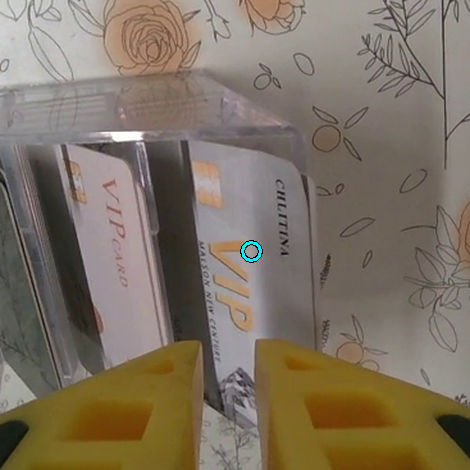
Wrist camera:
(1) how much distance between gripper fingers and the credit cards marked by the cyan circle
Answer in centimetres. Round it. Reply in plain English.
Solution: 3 cm, roughly.
